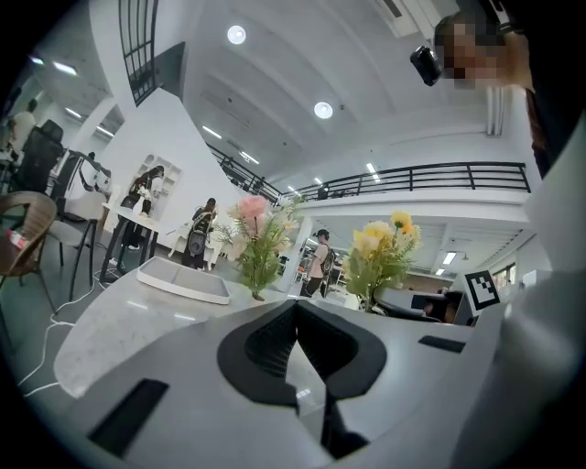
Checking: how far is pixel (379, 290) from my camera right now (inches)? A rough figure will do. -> I'd estimate 7 inches.
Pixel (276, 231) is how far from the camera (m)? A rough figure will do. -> Around 0.23 meters.
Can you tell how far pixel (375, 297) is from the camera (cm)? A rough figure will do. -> Approximately 16 centimeters.
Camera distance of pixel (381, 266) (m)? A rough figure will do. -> The depth is 0.19 meters.
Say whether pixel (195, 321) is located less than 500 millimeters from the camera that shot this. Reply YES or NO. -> YES
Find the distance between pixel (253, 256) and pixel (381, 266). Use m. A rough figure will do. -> About 0.21 meters.
